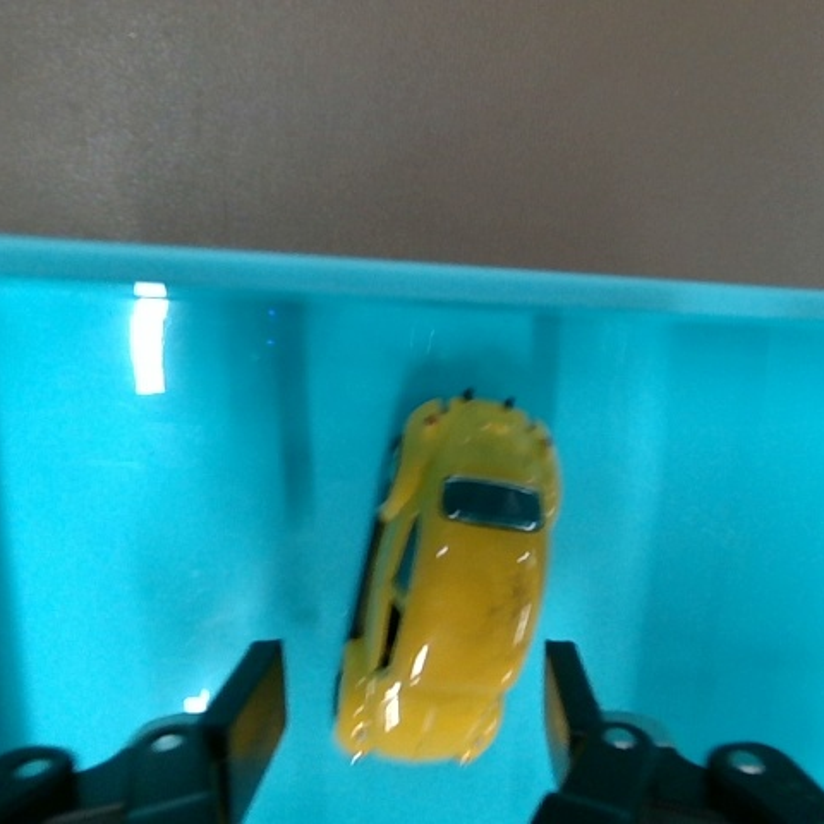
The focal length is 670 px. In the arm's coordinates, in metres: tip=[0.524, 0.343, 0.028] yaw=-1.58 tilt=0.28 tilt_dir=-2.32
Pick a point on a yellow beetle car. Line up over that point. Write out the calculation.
Yellow beetle car: pixel (454, 586)
Spot straight below the gripper: (413, 671)
Error right in the picture: about 0.011 m
Error up in the picture: about 0.023 m
Picture right, in the arm's axes = (cos(yaw), sin(yaw)) = (cos(-1.58), sin(-1.58)) = (-0.009, -1.000)
Picture up, in the arm's axes = (-sin(yaw), cos(yaw)) = (1.000, -0.009)
Move = error right * picture right + error up * picture up = 0.011 * (-0.009, -1.000) + 0.023 * (1.000, -0.009) = (0.023, -0.011) m
New position = tip + move = (0.524, 0.343) + (0.023, -0.011) = (0.547, 0.332) m
Distance to move = sqrt(0.023^2 + (-0.011)^2) = 0.025 m
Lined up before moving (within 0.02 m)? 0.025 >= 0.02, so no
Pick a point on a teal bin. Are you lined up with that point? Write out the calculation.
Teal bin: pixel (759, 517)
Spot straight below the gripper: (413, 671)
Error right in the picture: about 0.120 m
Error up in the picture: about 0.013 m
Picture right, in the arm's axes = (cos(yaw), sin(yaw)) = (cos(-1.58), sin(-1.58)) = (-0.009, -1.000)
Picture up, in the arm's axes = (-sin(yaw), cos(yaw)) = (1.000, -0.009)
Move = error right * picture right + error up * picture up = 0.120 * (-0.009, -1.000) + 0.013 * (1.000, -0.009) = (0.012, -0.120) m
New position = tip + move = (0.524, 0.343) + (0.012, -0.120) = (0.536, 0.223) m
Distance to move = sqrt(0.012^2 + (-0.120)^2) = 0.121 m
Lined up (within 0.02 m)? 0.121 >= 0.02, so no
